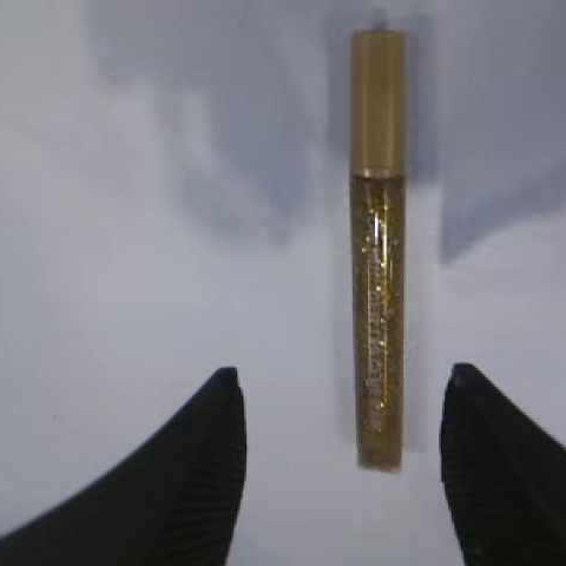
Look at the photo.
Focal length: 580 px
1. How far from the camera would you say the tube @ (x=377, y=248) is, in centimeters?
Its depth is about 14.9 cm.
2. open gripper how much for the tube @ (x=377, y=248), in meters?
About 0.014 m, judging by the image.
